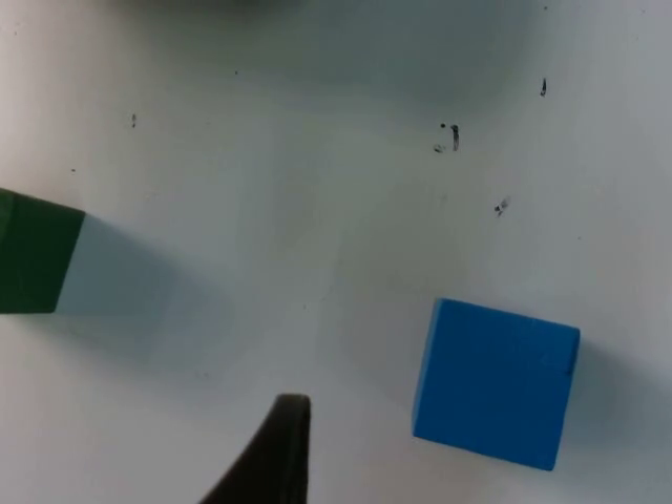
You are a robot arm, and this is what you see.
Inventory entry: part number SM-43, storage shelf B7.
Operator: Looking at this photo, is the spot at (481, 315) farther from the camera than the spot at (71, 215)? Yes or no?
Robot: no
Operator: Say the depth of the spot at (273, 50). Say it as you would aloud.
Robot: twenty-nine centimetres
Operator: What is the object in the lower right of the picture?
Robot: A blue cube
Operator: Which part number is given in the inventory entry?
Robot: The part number is SM-43.
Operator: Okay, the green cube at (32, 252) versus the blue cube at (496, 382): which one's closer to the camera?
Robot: the blue cube
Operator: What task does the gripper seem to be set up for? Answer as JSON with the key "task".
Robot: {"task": "picking up or moving blocks"}
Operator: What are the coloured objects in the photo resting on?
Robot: A white, marked surface
